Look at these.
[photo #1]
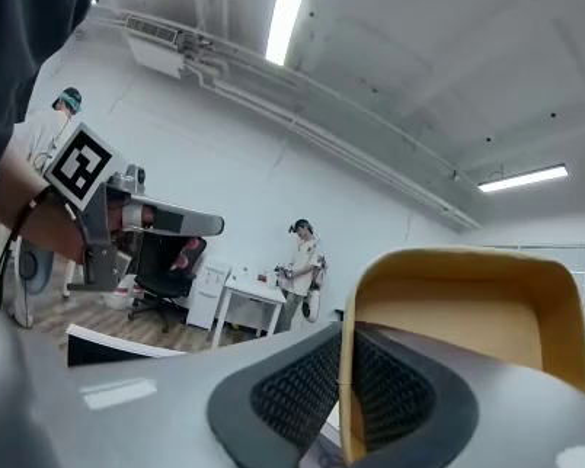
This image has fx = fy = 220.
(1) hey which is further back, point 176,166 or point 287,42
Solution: point 176,166
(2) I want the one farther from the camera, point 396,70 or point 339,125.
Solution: point 339,125
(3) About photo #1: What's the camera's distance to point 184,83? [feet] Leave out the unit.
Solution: 9.8
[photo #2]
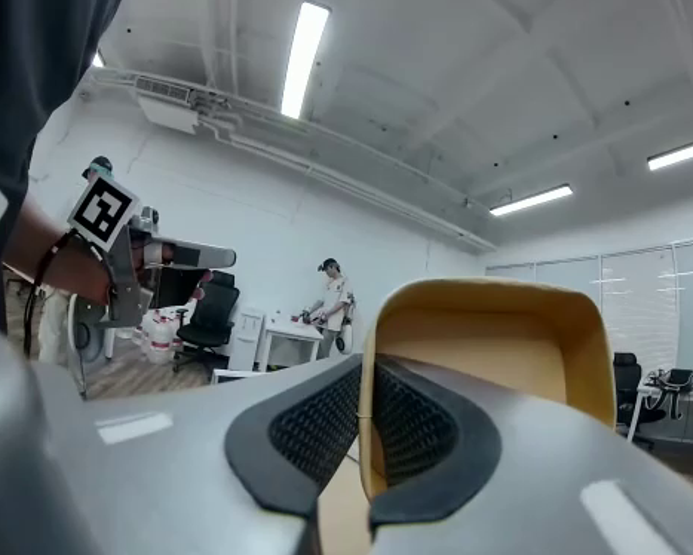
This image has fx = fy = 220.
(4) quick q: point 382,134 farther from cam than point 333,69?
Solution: Yes.
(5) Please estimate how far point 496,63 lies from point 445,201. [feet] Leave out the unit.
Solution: 8.7
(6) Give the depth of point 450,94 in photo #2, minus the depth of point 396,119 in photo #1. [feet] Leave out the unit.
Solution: -3.2
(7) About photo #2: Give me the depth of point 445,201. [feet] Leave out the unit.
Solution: 12.9
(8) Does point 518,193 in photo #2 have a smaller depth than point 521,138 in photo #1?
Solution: No.
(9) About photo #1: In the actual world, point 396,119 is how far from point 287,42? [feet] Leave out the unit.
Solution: 7.5
